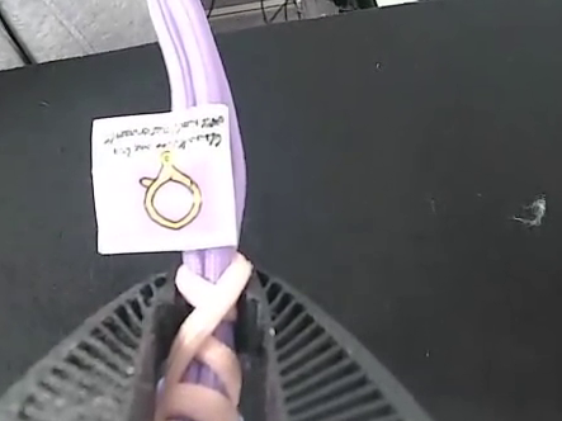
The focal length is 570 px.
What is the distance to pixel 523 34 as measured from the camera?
0.389 meters

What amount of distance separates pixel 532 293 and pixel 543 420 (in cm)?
6.4

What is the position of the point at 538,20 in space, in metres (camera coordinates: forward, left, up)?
(0.393, -0.172, 0.127)

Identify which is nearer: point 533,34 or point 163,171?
point 163,171

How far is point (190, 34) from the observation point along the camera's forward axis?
0.466 feet

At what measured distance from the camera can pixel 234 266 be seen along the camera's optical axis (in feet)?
0.434

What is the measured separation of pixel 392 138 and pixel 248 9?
99.1 cm

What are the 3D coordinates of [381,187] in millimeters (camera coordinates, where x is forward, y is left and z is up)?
(355, -61, 14)

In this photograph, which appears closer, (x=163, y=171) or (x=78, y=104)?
(x=163, y=171)

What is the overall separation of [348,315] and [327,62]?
173mm

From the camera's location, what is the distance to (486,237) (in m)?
0.338

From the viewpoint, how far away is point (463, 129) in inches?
14.40

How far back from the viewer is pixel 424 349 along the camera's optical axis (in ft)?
1.039

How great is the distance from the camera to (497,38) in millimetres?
390

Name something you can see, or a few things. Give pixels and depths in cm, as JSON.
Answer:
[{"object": "white tag", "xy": [164, 180], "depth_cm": 12.9}]

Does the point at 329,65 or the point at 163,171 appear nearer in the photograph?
the point at 163,171

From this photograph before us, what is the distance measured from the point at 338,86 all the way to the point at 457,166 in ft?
0.306

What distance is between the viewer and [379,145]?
366 mm
